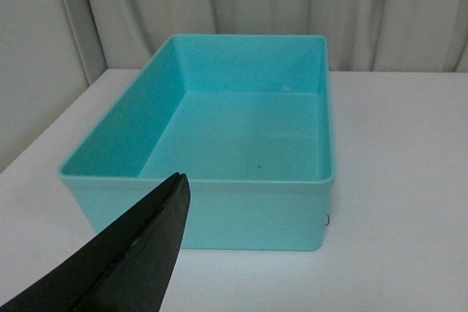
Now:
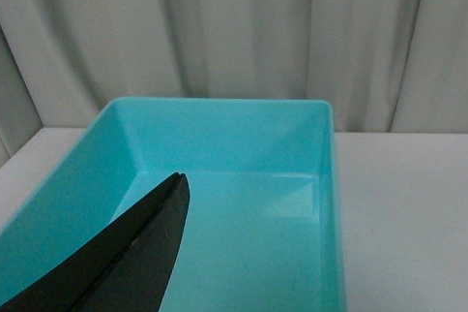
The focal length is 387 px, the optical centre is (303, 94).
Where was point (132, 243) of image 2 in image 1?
on the gripper
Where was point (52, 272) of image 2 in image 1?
on the gripper
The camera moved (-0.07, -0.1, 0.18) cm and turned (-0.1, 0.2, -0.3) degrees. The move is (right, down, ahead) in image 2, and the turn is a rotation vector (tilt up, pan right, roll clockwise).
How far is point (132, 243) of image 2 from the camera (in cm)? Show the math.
Match in image 1: it moves with the camera, so can't triangulate
Depth by eye ≈ 7.3 cm
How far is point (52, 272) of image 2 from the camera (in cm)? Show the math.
Match in image 1: it moves with the camera, so can't triangulate
Depth by eye ≈ 6.6 cm
